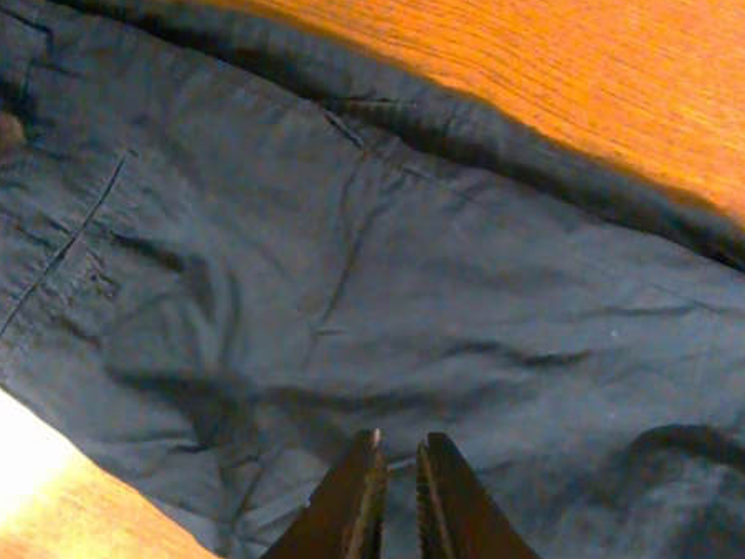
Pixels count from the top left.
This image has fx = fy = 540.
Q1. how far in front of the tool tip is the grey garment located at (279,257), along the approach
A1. About 0.196 meters.

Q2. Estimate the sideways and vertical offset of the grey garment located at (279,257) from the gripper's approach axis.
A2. 0.066 meters to the left, then 0.048 meters down.

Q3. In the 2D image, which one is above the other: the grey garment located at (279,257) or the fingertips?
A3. The grey garment located at (279,257).

